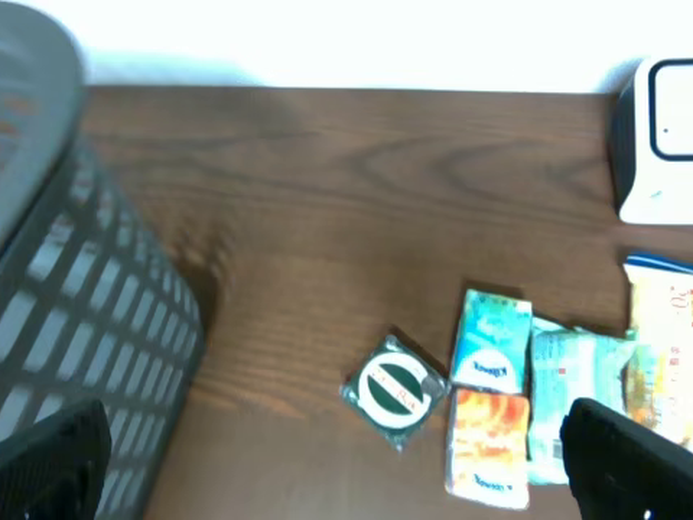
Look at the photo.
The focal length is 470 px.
Ranking the spot at 260,211 and the spot at 428,357 by depth, the farther comes out as the spot at 260,211.
Taking depth into account, the spot at 628,434 and the spot at 428,357 are 32.1 cm apart.
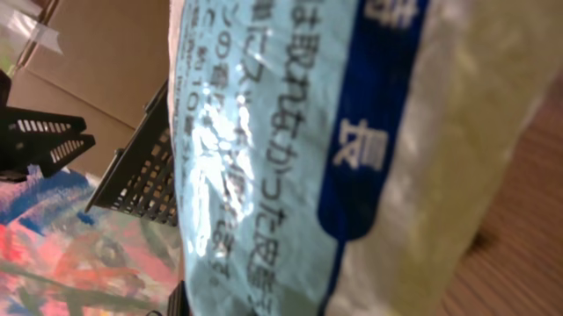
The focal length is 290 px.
Ranking the spot at 546,267 and the spot at 96,31 by depth, the farther comes out as the spot at 96,31.
Taking depth into account, the spot at 471,293 and the spot at 96,31 are 95.1 cm apart.
